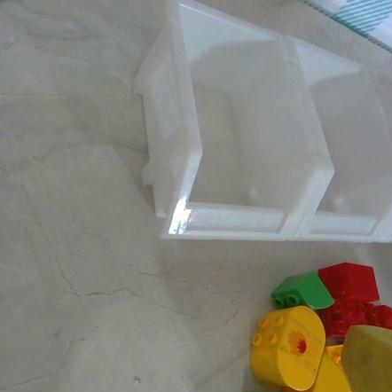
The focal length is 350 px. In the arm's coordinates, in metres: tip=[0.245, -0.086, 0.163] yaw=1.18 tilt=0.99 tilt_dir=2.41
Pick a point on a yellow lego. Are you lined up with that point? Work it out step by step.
Yellow lego: pixel (289, 346)
Going straight down, the gripper lands at: (55, 365)
Offset right in the image ≈ 0.159 m
Offset up in the image ≈ 0.014 m
Image right, in the arm's axes = (cos(yaw), sin(yaw)) = (cos(1.18), sin(1.18)) = (0.381, 0.925)
Image up, in the arm's axes = (-sin(yaw), cos(yaw)) = (-0.925, 0.381)
Move = offset right × image right + offset up × image up = 0.159 × (0.381, 0.925) + 0.014 × (-0.925, 0.381) = (0.048, 0.152) m
Target = tip + move = (0.245, -0.086) + (0.048, 0.152) = (0.293, 0.066) m
Distance to move = √(0.048² + 0.152²) = 0.159 m
Lined up (within 0.02 m)? 0.159 ≥ 0.02, so no
